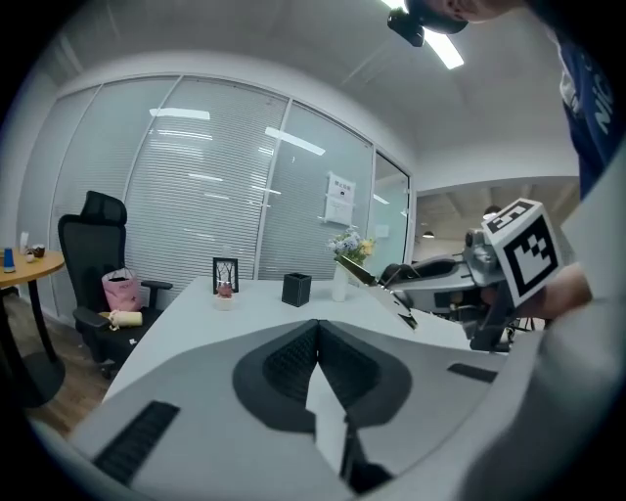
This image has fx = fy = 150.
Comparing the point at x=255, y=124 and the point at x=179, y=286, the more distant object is the point at x=255, y=124.
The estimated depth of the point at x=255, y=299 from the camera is 56.7 cm.
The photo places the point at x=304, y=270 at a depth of 124.9 cm.
